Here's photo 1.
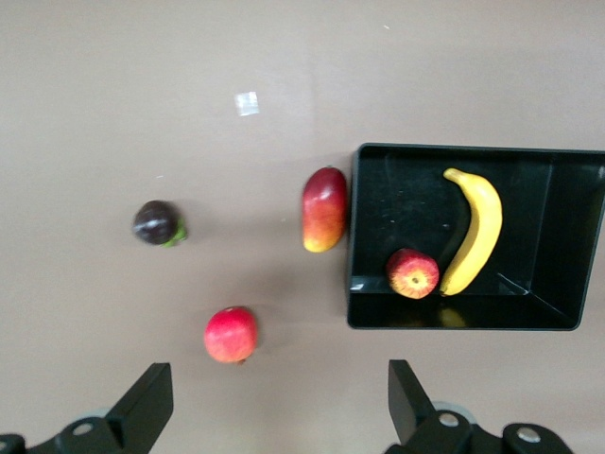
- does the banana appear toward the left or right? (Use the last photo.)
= right
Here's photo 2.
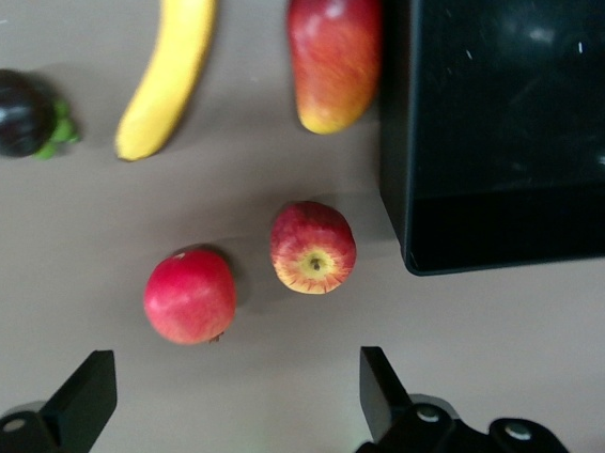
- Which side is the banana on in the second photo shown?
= left
